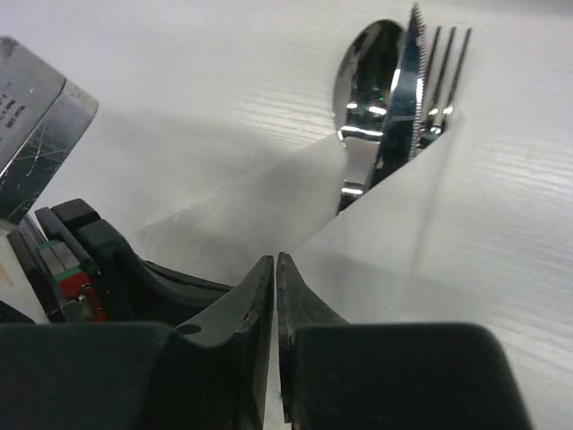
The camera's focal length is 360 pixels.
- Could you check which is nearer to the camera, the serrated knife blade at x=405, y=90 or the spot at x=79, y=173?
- The serrated knife blade at x=405, y=90
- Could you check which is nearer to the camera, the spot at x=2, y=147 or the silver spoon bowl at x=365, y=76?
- The spot at x=2, y=147
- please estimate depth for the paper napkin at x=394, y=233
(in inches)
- 7.4 in
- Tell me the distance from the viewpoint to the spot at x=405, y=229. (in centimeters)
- 18.6 cm
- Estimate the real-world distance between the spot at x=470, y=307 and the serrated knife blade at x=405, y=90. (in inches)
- 4.5 in
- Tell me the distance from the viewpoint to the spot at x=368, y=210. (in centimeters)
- 19.2 cm
